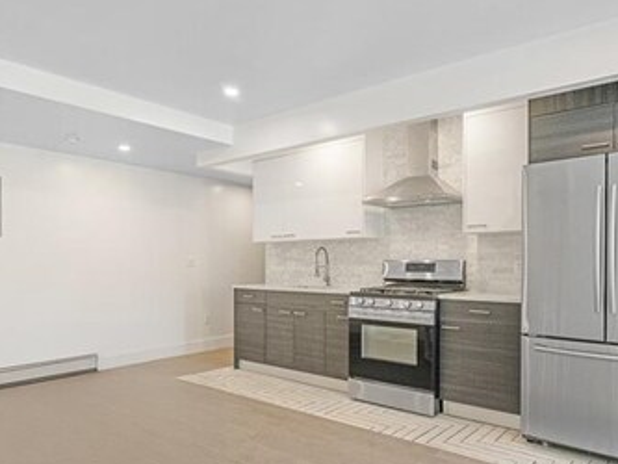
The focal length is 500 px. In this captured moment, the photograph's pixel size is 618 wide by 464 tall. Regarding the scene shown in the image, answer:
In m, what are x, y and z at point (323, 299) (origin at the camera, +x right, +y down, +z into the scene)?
(0.14, 0.70, 5.01)

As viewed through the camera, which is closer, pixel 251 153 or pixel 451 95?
pixel 451 95

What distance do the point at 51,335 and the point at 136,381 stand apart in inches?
44.6

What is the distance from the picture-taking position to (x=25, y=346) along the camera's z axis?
5176 mm

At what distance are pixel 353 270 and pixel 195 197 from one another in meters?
2.74

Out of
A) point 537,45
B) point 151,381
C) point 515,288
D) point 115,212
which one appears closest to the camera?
point 537,45

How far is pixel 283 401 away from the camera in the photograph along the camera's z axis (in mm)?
4421

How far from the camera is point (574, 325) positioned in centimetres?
320

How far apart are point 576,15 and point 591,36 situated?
0.21 meters

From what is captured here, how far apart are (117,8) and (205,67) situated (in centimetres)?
95

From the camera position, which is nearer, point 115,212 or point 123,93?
point 123,93

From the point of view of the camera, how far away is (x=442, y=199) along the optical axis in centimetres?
454

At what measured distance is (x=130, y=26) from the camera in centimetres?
315

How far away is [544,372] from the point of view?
3302mm

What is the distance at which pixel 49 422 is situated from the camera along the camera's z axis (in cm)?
378

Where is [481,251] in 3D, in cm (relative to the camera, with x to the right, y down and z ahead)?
(153, 20, 454)

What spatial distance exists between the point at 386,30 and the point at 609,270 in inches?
78.8

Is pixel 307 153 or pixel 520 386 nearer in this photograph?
pixel 520 386

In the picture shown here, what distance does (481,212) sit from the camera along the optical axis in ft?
13.6

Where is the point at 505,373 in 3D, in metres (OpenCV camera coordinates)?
(1.45, 1.07, 3.70)

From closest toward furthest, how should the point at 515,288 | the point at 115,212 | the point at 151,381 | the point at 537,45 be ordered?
the point at 537,45, the point at 515,288, the point at 151,381, the point at 115,212

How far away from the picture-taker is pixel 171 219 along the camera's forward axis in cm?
676

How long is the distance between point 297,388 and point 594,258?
293 centimetres
